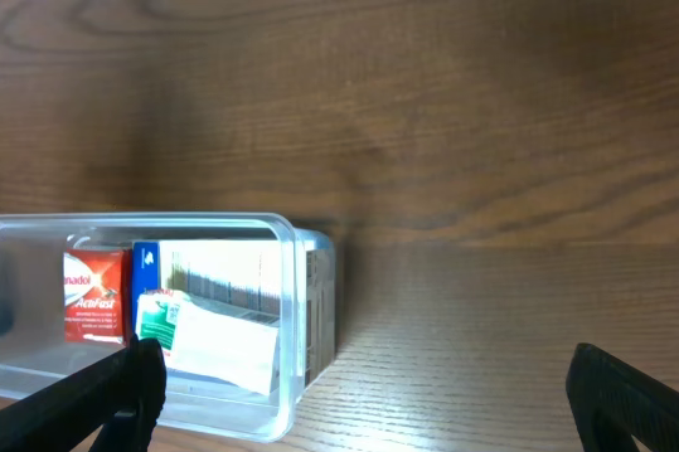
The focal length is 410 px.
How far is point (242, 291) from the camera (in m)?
0.31
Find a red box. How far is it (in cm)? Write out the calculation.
Pixel: (96, 268)
Endpoints: (96, 251), (96, 340)
Size in the image = 340 − 251 = 89 px
Real size ≈ 7.3 cm
Distance = focal length × real size ÷ size in the image = 410 × 7.3 ÷ 89 = 33.6 cm
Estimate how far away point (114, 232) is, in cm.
36.8
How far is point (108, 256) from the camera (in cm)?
32.8
